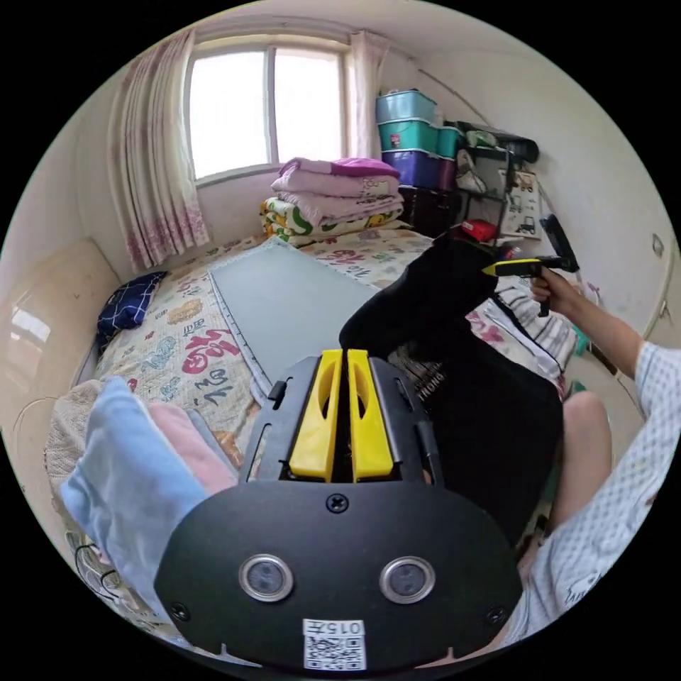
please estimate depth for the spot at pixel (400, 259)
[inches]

The spot at pixel (400, 259) sits about 36.1 inches away.

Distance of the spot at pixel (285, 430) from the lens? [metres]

0.071 metres from the camera.

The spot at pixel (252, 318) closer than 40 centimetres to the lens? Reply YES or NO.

NO

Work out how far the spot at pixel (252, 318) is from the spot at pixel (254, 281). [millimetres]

I get 279 millimetres.

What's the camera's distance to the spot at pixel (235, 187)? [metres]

It's about 1.094 metres away.

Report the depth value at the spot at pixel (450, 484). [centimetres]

26.7 centimetres from the camera.

